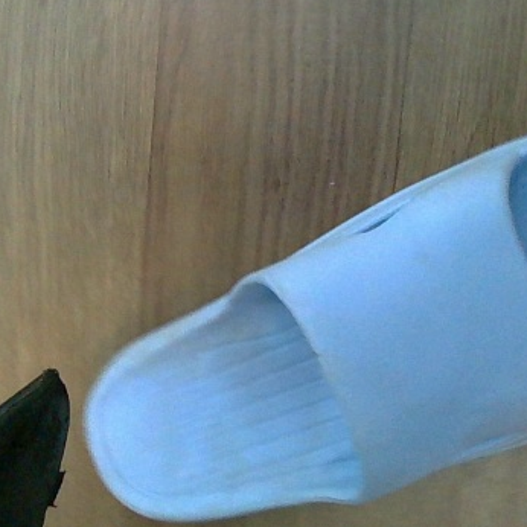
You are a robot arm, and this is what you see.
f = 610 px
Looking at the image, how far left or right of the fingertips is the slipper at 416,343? right by 1.5 inches
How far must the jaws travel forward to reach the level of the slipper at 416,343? 2.6 inches
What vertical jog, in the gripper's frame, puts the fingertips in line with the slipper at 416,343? down by 1.6 inches
